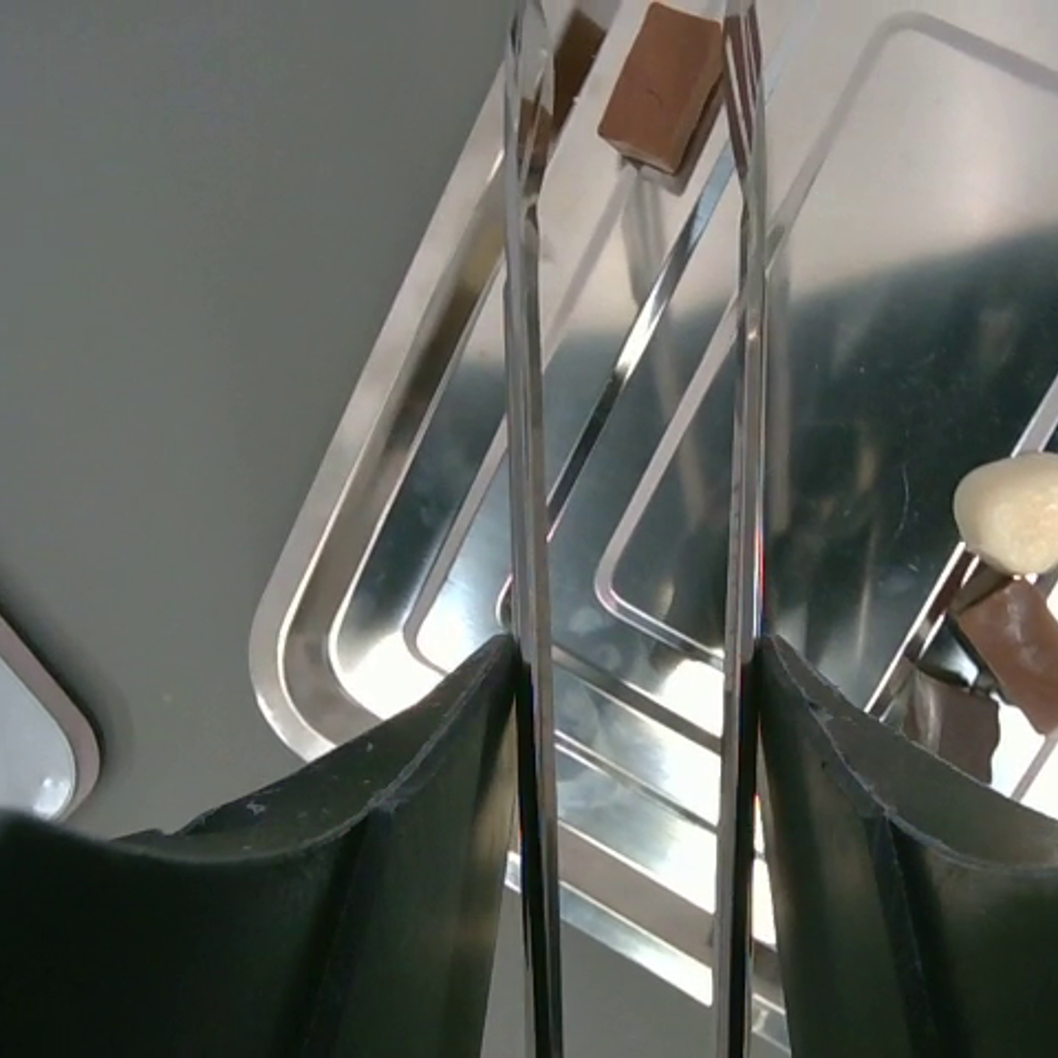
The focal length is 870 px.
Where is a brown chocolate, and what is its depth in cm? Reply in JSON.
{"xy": [671, 71], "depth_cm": 22.4}
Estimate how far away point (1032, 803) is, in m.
0.234
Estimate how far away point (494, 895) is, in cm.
11.3
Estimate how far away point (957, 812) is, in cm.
7.8
